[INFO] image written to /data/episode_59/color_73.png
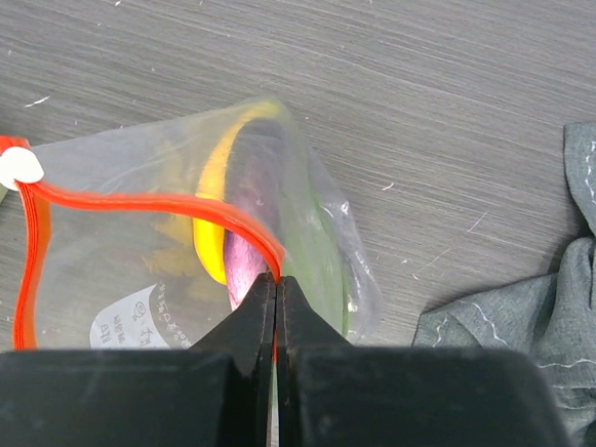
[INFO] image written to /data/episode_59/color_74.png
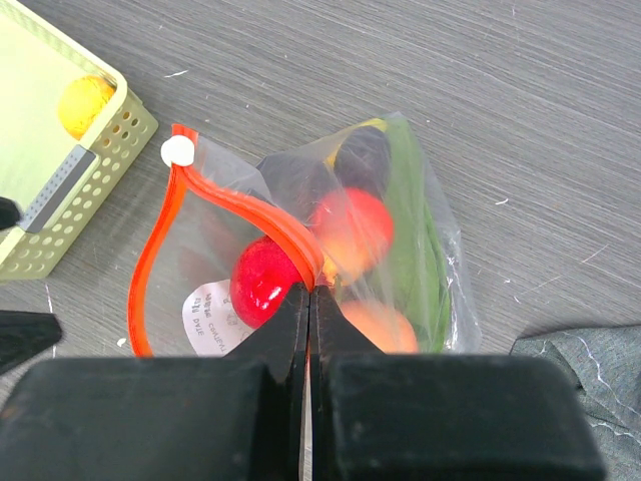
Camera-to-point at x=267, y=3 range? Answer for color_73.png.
The photo places the point at x=267, y=3 at a depth of 401 mm.

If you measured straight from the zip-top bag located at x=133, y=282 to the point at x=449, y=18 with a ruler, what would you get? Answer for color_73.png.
In the real scene, the zip-top bag located at x=133, y=282 and the point at x=449, y=18 are separated by 402 mm, point to point.

